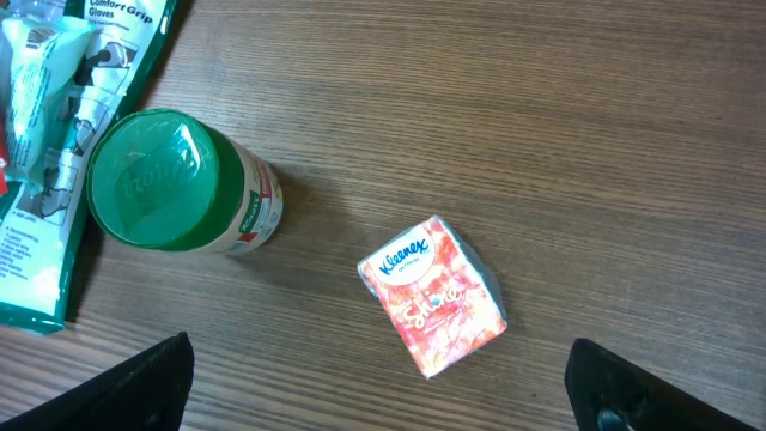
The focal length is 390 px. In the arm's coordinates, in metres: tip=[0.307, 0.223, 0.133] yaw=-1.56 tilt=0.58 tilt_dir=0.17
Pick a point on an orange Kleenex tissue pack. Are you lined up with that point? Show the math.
Orange Kleenex tissue pack: at (426, 275)
Going straight down, the gripper lands at: (401, 311)
Error right in the picture ≈ 0.014 m
Error up in the picture ≈ 0.019 m
Picture right, in the arm's axes = (cos(yaw), sin(yaw)) = (cos(-1.56), sin(-1.56)) = (0.011, -1.000)
Picture up, in the arm's axes = (-sin(yaw), cos(yaw)) = (1.000, 0.011)
Move = error right * picture right + error up * picture up = 0.014 * (0.011, -1.000) + 0.019 * (1.000, 0.011) = (0.019, -0.014) m
Goal = tip + move = (0.307, 0.223) + (0.019, -0.014) = (0.326, 0.209) m
Length of the move = sqrt(0.019^2 + (-0.014)^2) = 0.024 m
Lined up (within 0.02 m)? 0.024 >= 0.02, so no
